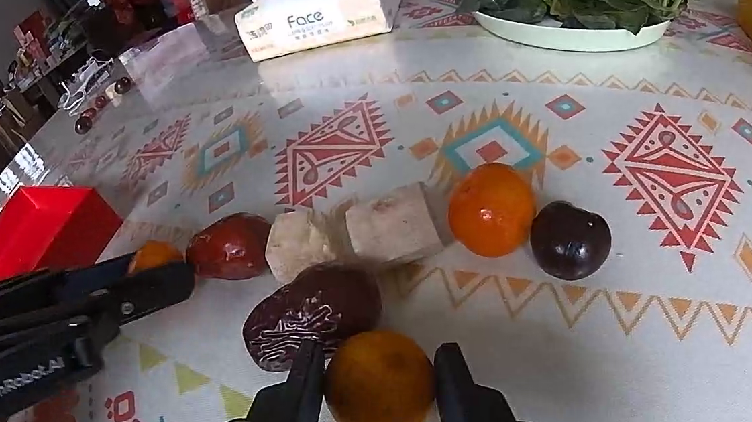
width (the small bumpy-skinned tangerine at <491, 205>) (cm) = 3.1
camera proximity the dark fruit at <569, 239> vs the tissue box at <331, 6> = dark fruit
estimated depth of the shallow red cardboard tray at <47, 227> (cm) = 29.6
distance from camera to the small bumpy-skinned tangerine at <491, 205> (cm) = 13.4
